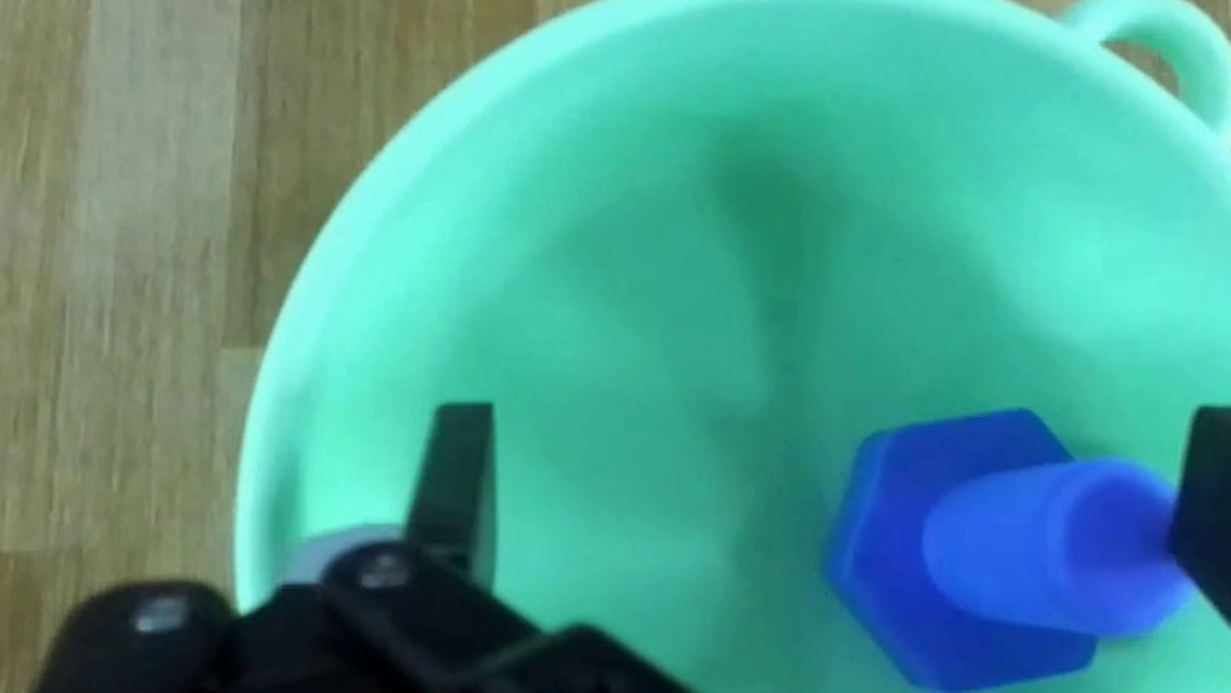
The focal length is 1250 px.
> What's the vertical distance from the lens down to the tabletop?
The camera is at 21.7 cm.
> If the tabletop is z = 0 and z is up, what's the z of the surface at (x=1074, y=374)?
Its height is 1.8 cm.
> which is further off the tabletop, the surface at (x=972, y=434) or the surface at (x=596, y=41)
It's the surface at (x=596, y=41).
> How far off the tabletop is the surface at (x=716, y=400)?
It's 0.0 cm up.
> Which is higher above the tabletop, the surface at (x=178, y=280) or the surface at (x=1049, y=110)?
It's the surface at (x=1049, y=110).
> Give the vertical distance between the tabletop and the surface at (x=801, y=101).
Its height is 2.7 cm.
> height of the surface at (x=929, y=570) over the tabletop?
Its height is 2.6 cm.
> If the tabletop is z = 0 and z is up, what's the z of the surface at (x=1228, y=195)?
It's 5.8 cm up.
